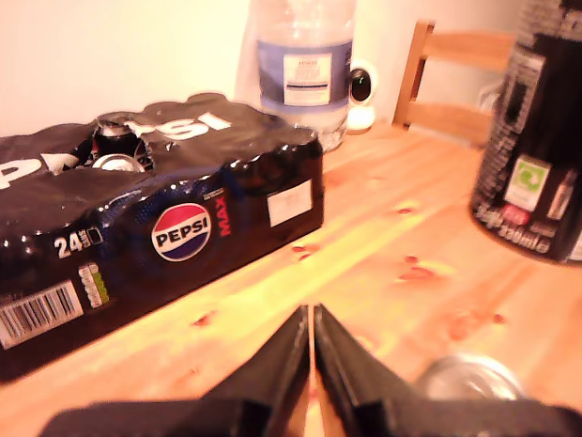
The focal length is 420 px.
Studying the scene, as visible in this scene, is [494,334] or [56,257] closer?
[56,257]

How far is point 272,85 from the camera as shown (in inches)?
25.99

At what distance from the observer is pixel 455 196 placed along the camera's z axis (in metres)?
0.588

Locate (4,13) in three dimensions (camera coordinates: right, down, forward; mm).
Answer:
(-317, -226, 473)

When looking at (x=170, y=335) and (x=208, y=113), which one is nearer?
(x=170, y=335)

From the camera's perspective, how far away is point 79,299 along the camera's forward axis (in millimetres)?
355

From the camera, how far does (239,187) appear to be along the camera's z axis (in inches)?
16.78

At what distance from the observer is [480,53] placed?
29.93 inches

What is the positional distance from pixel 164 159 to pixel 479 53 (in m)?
0.616

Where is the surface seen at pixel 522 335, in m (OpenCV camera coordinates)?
(0.206, 0.105, 0.377)

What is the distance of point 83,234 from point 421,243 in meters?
0.355

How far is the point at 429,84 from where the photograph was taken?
952 mm

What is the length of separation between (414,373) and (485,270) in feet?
0.554

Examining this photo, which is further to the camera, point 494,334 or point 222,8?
point 222,8

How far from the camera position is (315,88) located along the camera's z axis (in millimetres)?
645

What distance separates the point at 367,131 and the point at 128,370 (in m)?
0.612

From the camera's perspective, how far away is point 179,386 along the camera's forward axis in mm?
340
